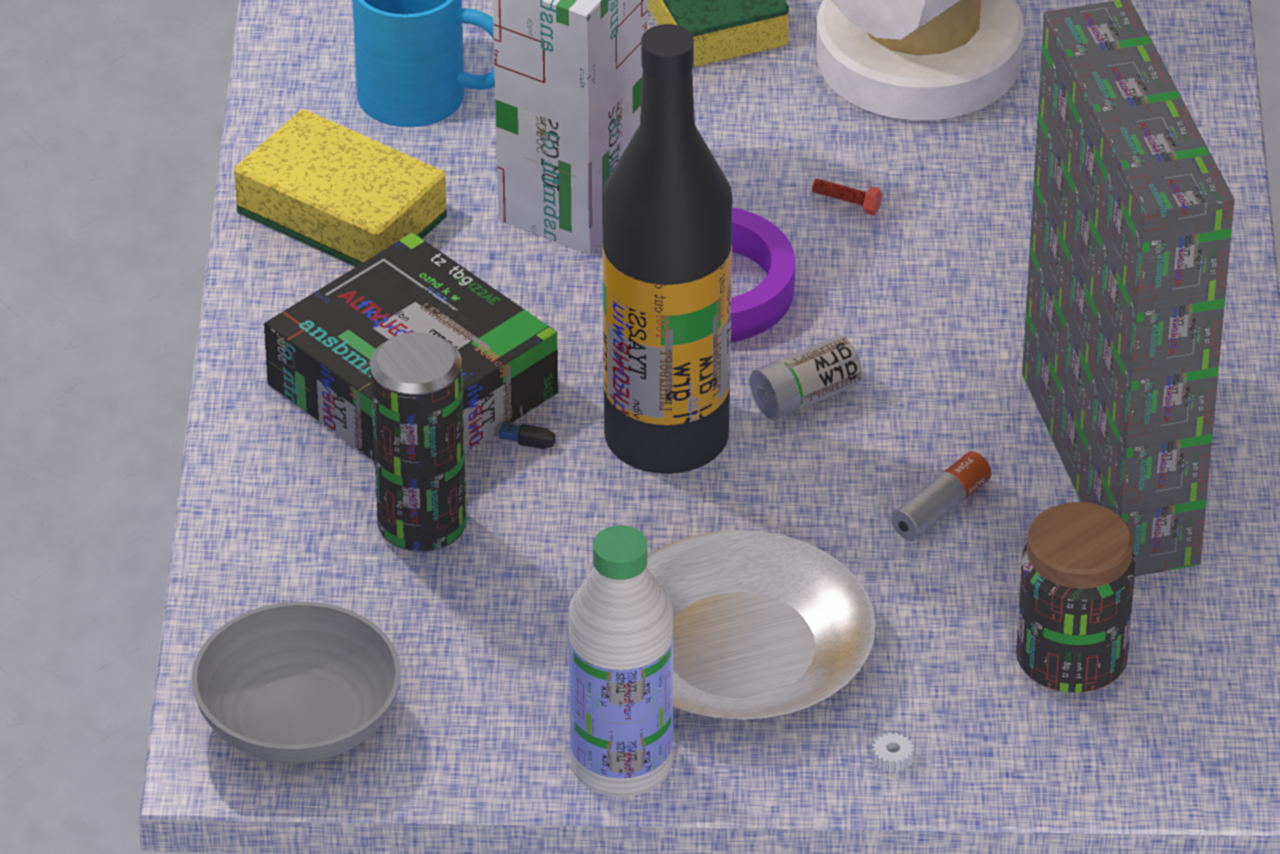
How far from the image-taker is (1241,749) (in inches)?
122.30

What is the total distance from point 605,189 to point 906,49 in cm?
40.6

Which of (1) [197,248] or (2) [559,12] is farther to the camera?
(1) [197,248]

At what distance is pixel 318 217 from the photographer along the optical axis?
11.192ft

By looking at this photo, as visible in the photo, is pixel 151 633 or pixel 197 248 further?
pixel 197 248

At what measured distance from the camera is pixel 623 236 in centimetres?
316.5

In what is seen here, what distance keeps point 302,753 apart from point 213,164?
149.2 centimetres

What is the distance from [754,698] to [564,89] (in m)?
0.44

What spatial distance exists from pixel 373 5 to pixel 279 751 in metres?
0.65

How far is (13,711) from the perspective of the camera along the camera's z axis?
13.196 feet

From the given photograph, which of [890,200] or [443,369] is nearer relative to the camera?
[443,369]

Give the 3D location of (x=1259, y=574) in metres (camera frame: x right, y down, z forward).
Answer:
(0.365, 0.087, 3.213)

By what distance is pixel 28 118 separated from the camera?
4535mm

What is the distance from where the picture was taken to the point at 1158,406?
10.241 ft

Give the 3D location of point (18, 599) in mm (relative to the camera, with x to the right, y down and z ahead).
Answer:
(-468, 130, 4110)

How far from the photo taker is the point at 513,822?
3066mm

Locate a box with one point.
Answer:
[390, 305]

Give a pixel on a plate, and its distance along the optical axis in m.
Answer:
(760, 623), 3.177 m

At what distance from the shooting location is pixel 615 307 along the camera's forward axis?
10.528 ft
